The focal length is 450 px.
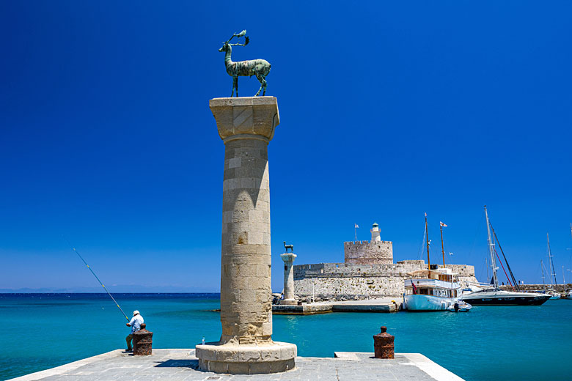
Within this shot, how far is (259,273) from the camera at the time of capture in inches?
293

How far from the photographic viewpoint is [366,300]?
4044cm

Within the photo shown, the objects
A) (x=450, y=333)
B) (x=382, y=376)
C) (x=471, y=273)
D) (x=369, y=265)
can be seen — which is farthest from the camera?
(x=471, y=273)

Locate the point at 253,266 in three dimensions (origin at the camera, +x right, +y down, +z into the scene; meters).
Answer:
(-0.54, 1.25, 7.43)

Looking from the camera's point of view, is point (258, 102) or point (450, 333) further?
point (450, 333)

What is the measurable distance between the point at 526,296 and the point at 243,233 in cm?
4571

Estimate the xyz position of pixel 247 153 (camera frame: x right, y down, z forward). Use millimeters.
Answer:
(-669, -643, 7820)

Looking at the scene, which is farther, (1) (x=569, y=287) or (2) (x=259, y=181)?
(1) (x=569, y=287)

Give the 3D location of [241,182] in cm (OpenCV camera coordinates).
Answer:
(-76, -13, 772)

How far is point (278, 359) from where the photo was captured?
276 inches

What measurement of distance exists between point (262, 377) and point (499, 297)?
145ft

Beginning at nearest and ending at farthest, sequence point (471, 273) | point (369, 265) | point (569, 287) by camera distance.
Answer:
point (369, 265)
point (471, 273)
point (569, 287)

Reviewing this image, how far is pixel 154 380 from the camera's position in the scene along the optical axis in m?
6.45

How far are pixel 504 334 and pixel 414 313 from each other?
38.5 ft

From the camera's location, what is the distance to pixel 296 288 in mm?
44406

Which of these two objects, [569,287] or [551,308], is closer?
[551,308]

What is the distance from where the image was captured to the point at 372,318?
29.0m

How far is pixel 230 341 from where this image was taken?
285 inches

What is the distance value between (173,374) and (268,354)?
150 centimetres

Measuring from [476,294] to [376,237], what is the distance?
11238 millimetres

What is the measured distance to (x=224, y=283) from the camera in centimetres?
748

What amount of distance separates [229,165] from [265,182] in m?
0.70

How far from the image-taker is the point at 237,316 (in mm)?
7297
